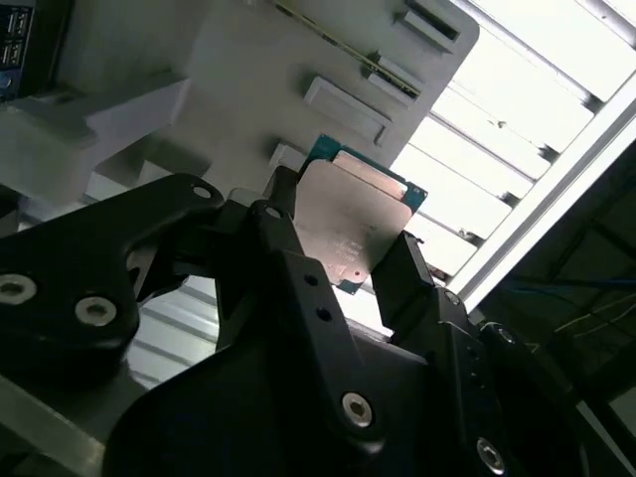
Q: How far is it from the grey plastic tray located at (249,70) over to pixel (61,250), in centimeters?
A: The vector from the grey plastic tray located at (249,70) to pixel (61,250) has a length of 20.6cm.
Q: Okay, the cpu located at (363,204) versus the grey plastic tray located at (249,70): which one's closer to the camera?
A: Of the grey plastic tray located at (249,70) and the cpu located at (363,204), the one nearer the lens is the cpu.
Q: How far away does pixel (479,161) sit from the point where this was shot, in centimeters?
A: Along the camera's viewing axis, pixel (479,161) is 27.7cm out.
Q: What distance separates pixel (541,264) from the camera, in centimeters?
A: From the viewpoint of this photo, pixel (541,264) is 120.9cm away.
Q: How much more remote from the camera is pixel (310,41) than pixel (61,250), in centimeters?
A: Behind pixel (61,250), at a greater camera distance, sits pixel (310,41), by 16.8cm.
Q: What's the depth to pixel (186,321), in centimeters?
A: Pixel (186,321) lies at roughly 34.7cm from the camera.
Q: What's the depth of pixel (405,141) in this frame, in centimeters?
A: The camera is separated from pixel (405,141) by 26.3cm.
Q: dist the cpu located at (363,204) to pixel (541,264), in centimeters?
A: Straight-line distance, the cpu located at (363,204) to pixel (541,264): 127.1cm.
